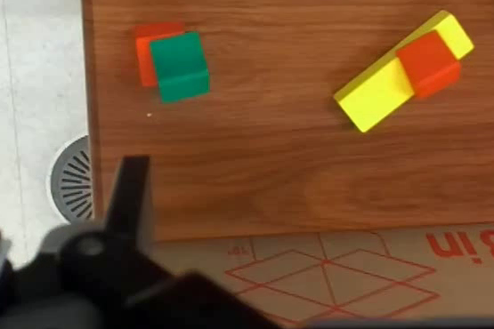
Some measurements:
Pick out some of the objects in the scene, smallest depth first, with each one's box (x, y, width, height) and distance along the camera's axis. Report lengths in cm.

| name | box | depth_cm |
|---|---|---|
| green block | [150, 32, 59, 70] | 37.2 |
| red block | [134, 22, 51, 65] | 38.4 |
| red block | [396, 31, 64, 67] | 40.6 |
| yellow block | [334, 11, 140, 121] | 42.2 |
| round metal drain cover | [48, 136, 45, 86] | 123.1 |

